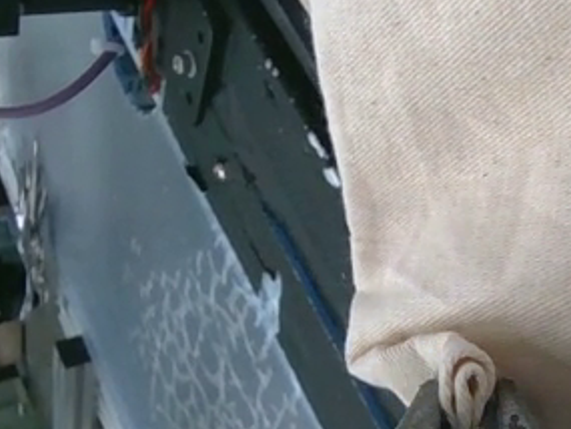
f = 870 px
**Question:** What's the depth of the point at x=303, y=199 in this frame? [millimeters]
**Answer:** It's about 393 millimeters away.

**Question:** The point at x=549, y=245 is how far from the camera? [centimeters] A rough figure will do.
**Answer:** Its depth is about 14 centimeters.

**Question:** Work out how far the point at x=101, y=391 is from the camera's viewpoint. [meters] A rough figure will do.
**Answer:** Somewhere near 0.83 meters.

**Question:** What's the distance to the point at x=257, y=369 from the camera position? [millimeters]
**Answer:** 479 millimeters or so.

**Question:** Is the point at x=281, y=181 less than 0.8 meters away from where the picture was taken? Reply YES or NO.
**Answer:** YES

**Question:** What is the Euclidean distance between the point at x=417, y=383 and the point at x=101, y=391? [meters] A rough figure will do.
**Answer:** Roughly 0.73 meters.

